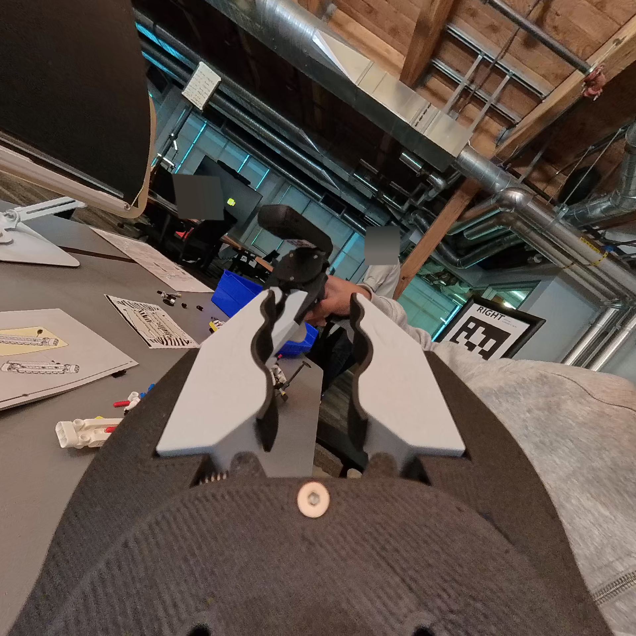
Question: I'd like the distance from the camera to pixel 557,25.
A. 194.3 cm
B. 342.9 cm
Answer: A

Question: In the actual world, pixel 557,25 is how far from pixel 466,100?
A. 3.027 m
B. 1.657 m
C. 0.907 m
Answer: C

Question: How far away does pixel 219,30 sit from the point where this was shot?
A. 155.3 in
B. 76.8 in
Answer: A

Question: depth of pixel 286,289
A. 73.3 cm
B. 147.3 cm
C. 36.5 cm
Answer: C

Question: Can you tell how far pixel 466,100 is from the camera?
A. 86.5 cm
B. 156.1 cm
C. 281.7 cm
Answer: C

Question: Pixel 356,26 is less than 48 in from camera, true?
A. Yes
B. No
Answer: B

